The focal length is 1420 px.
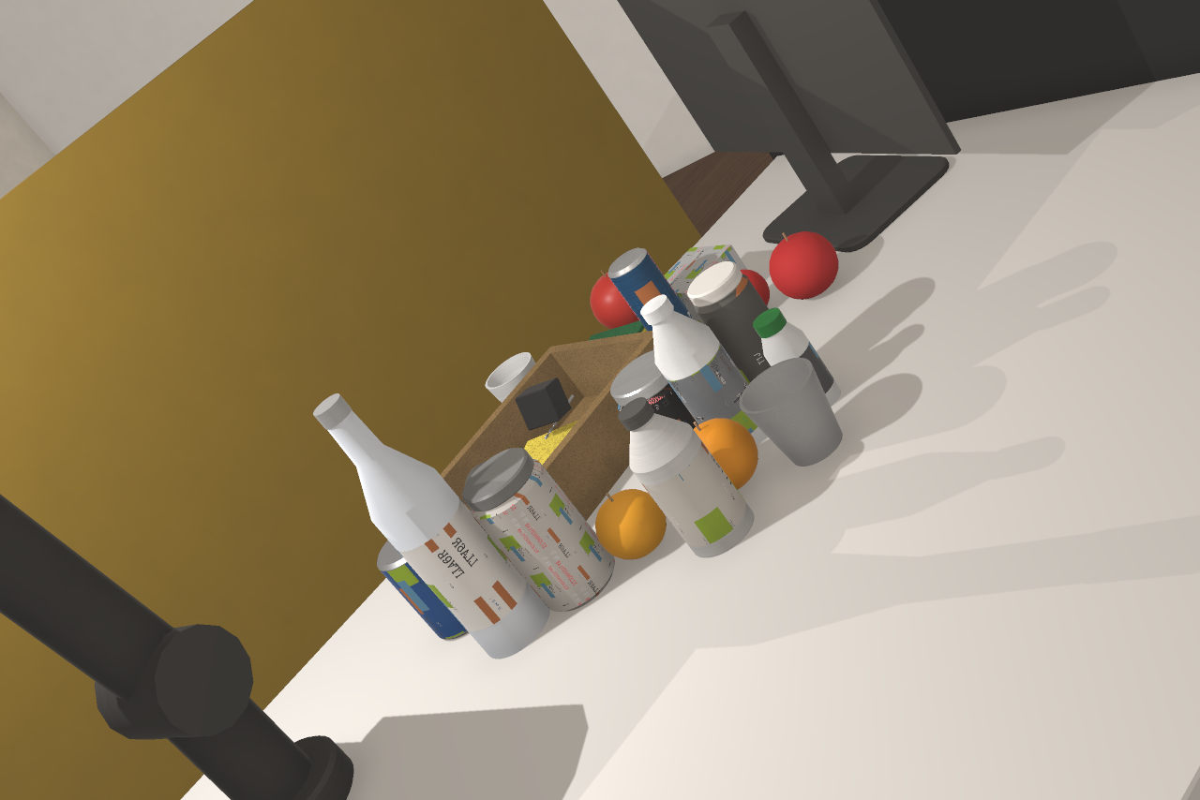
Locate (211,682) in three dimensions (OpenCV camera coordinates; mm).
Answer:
(-346, 252, 1263)

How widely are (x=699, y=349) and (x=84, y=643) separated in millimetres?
612

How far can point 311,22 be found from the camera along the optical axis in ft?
6.325

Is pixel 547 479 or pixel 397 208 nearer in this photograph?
pixel 547 479

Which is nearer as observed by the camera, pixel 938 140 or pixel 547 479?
pixel 547 479

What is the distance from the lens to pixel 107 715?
1.289 metres

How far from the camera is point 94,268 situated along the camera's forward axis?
176.8 cm

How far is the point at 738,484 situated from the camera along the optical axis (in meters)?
1.336

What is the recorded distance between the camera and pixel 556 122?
2.154 metres

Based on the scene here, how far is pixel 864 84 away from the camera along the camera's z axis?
1.504 m

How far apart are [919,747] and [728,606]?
0.285 metres

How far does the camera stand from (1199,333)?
1132 millimetres

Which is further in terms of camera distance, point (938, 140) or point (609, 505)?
point (938, 140)

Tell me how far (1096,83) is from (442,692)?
0.965 metres

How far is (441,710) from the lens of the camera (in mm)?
1361

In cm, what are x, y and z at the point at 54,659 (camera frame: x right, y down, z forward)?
(-67.1, 32.0, 174.5)

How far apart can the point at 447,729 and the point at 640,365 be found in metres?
0.412
